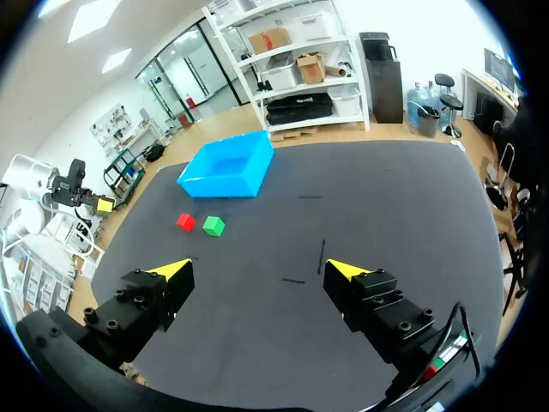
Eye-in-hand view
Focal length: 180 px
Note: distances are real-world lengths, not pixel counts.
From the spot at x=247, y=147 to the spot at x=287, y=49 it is 1.4 m.
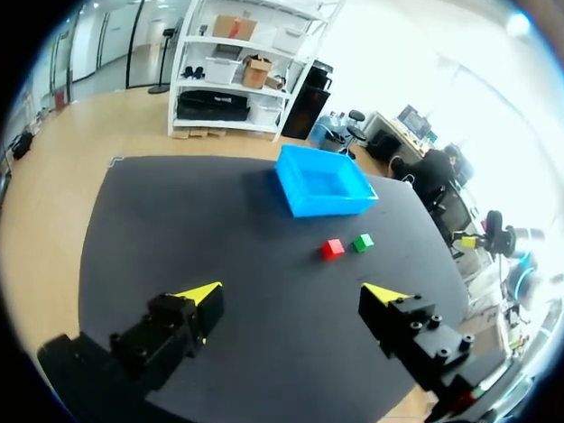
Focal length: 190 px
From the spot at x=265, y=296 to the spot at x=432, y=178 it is 2.0 m.
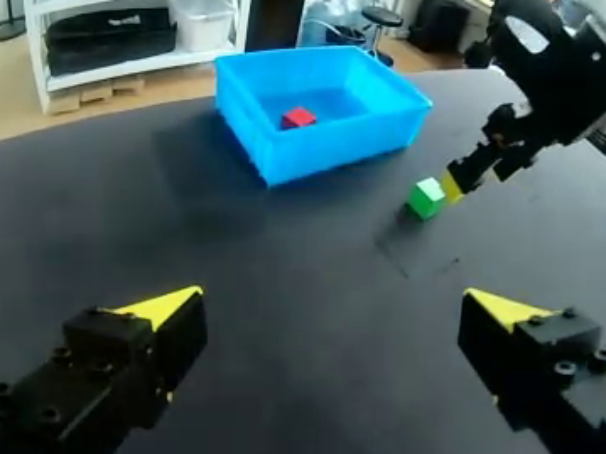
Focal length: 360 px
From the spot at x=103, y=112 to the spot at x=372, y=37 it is 1.8 m.
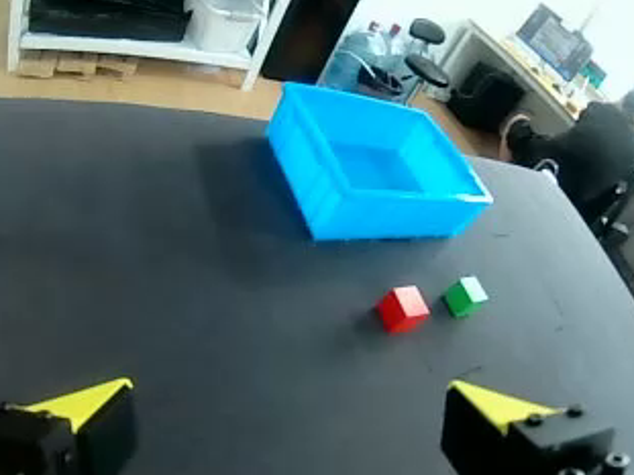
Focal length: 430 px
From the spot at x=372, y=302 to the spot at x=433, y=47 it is 2.7 m.
